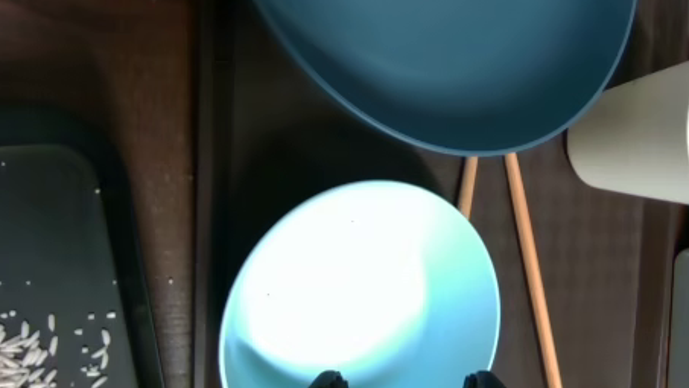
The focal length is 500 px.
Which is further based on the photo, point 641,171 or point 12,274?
point 641,171

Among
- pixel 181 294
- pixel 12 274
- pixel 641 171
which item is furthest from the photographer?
pixel 641 171

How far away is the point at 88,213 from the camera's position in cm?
19.5

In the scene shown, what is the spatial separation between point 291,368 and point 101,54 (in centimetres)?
14.8

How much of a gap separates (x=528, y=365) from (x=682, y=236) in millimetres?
164

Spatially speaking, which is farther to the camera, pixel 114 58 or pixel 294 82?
pixel 294 82

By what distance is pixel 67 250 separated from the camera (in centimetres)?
19.3

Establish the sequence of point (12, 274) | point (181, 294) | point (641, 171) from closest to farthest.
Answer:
point (12, 274) < point (181, 294) < point (641, 171)

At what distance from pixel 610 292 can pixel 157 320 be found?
0.887 feet

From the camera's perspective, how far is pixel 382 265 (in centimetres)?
23.4

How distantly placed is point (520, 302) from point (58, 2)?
0.845 ft

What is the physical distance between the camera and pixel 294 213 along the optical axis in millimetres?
184

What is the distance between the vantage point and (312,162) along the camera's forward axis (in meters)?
0.228

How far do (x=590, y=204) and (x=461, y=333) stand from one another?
138 millimetres

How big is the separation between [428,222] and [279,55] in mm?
97

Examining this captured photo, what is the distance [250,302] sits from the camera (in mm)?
207

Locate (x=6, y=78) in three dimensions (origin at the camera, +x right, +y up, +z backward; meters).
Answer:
(-0.116, 0.040, -0.188)

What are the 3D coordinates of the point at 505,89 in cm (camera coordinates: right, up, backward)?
(8.2, 5.3, -24.6)

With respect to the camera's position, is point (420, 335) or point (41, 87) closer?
point (41, 87)

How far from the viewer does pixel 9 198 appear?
18.6cm

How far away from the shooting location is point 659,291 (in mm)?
316

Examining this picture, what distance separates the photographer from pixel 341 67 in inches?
8.88

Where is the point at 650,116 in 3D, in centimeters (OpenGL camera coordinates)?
(14.7, 3.8, -22.4)
